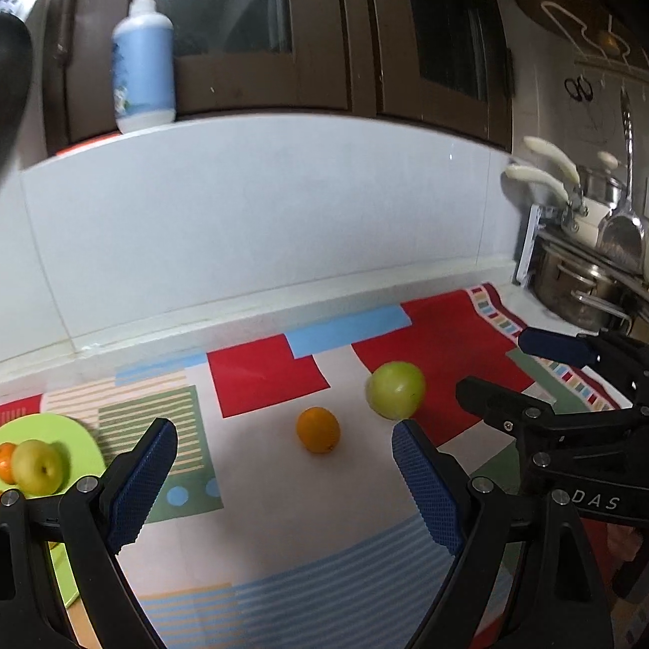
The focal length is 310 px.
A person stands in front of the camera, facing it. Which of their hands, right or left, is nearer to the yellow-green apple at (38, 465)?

right

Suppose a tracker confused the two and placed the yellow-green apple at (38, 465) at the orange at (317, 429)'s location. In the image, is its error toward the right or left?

right

